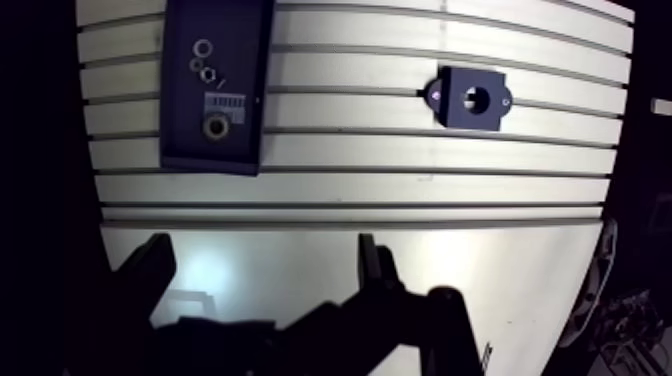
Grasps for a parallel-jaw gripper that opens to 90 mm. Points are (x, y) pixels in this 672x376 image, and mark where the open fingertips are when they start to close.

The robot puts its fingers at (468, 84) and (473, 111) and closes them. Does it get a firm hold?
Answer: No

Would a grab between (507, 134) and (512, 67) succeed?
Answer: No

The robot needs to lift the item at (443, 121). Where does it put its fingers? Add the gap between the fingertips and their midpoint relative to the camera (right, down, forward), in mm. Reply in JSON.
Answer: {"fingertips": [[466, 132], [473, 62]], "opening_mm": 90, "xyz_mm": [172, -126, 446]}

